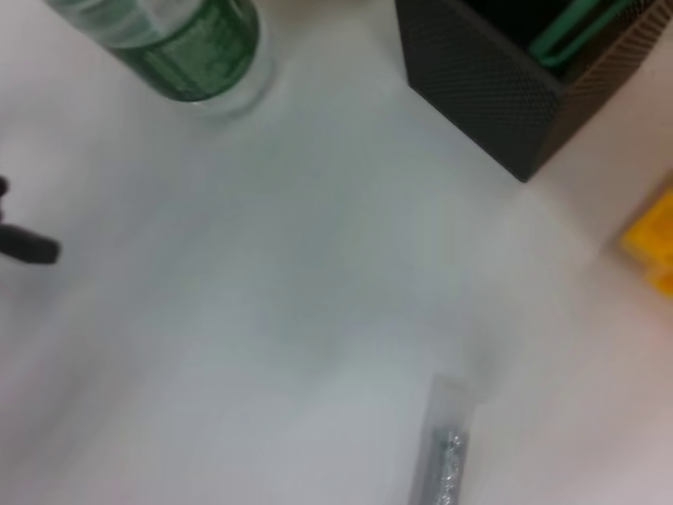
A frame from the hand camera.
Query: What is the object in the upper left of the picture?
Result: It is a clear bottle with a green label.
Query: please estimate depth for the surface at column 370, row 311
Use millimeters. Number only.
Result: 281
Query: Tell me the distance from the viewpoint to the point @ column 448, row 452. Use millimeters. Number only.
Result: 257
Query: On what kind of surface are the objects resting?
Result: A plain white surface
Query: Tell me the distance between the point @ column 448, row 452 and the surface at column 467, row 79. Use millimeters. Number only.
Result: 145
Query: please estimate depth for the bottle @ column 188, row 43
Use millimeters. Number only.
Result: 236
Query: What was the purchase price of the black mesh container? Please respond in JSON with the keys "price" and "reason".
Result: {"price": null, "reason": "The price cannot be determined from the photo."}
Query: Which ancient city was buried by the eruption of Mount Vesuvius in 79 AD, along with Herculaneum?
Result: Pompeii
